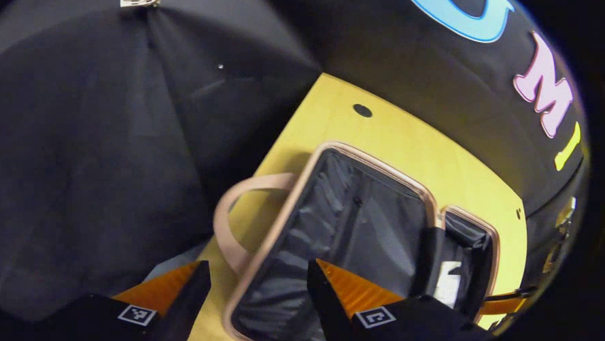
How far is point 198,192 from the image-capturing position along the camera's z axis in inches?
24.37

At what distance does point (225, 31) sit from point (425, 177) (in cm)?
58.6

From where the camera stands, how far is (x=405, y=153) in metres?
0.495

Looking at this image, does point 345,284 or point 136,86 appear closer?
point 345,284

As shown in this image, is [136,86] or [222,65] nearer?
[136,86]

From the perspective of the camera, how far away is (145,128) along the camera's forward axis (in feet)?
1.207

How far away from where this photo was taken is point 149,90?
1.095 feet

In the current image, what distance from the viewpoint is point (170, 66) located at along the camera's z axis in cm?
34.3

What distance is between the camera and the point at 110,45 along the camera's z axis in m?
0.204

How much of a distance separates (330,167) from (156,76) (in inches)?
15.30

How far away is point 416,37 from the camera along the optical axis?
1.165 feet

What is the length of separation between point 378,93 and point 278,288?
1.962 ft

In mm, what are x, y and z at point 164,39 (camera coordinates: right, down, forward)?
(-253, -292, 292)

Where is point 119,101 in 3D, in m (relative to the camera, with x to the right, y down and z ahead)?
(-0.333, -0.150, 0.286)

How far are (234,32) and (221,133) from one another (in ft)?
1.010

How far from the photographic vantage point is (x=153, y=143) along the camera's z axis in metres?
0.404

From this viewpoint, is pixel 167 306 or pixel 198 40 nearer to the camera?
pixel 167 306
